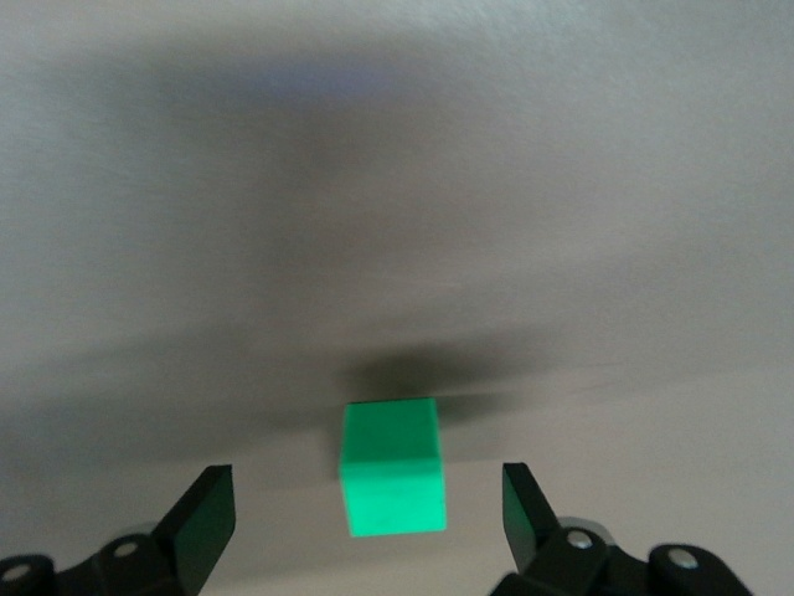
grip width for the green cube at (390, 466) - 3.6 centimeters
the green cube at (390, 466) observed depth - 16.7 centimeters
